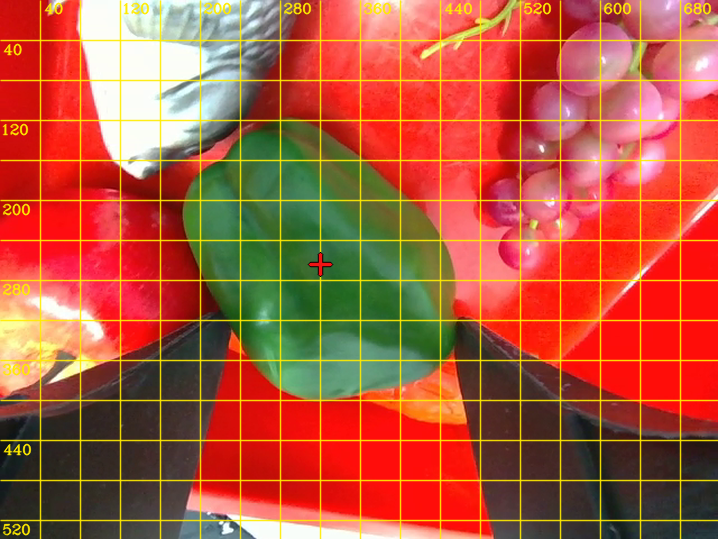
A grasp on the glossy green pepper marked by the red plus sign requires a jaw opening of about 2.8 inches.
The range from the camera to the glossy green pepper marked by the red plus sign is 4.8 inches.
